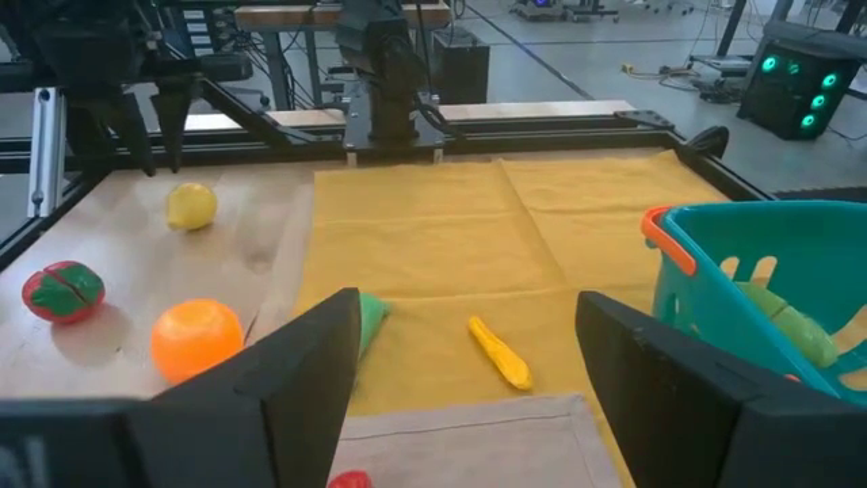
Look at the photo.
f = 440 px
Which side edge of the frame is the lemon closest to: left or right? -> left
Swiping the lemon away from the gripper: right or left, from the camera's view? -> left
